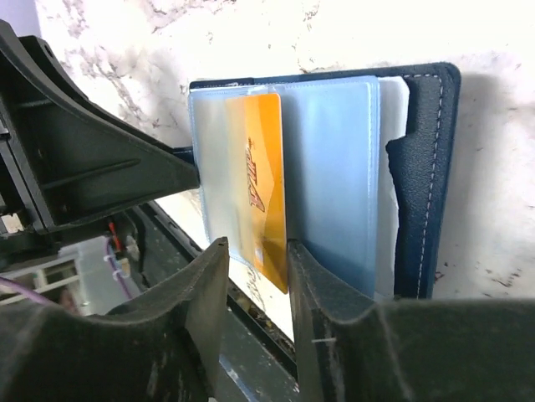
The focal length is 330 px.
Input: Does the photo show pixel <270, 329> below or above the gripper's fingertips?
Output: Below
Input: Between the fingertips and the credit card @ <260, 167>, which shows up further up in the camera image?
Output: The credit card @ <260, 167>
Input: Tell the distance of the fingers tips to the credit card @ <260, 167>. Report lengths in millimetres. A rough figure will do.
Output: Approximately 35 millimetres
